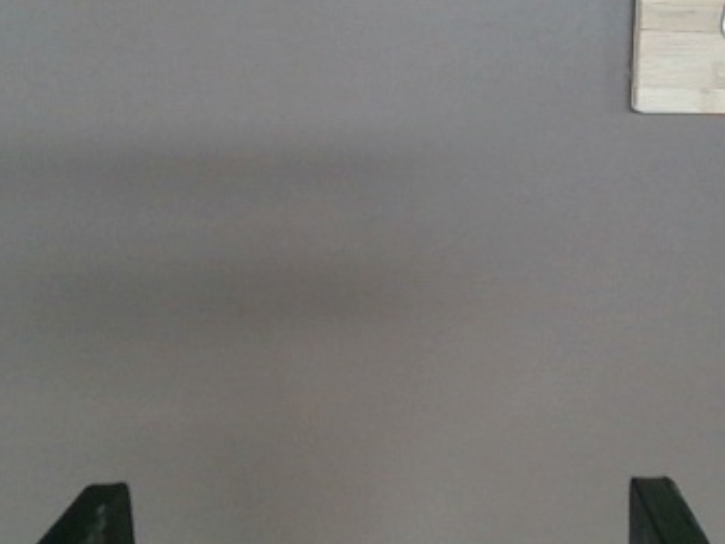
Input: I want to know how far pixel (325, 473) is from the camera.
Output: approx. 658 millimeters
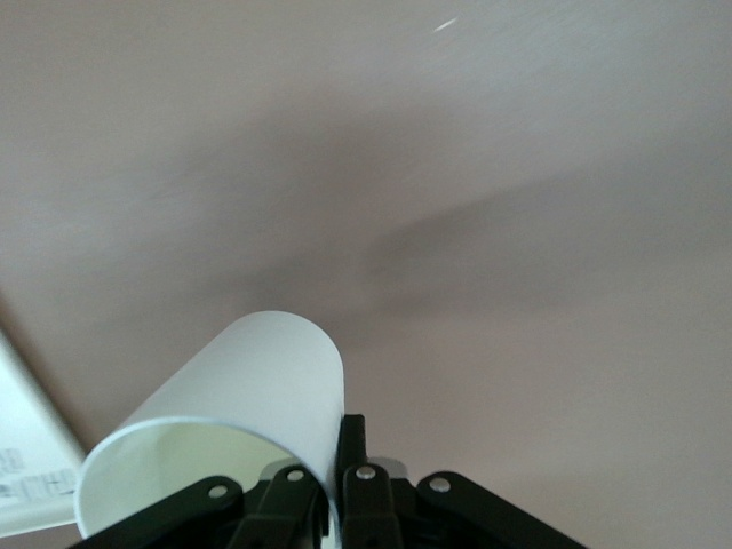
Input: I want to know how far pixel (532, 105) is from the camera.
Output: approx. 223 millimeters
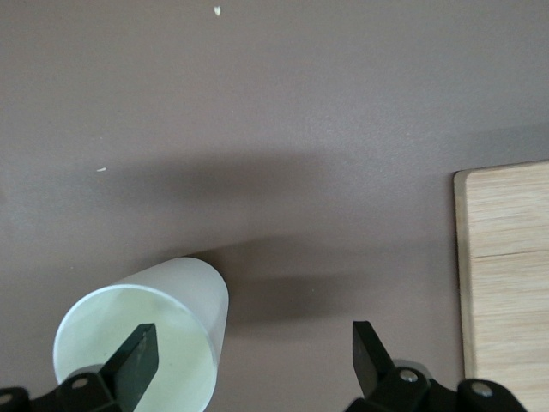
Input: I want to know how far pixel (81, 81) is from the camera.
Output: approx. 214 millimeters
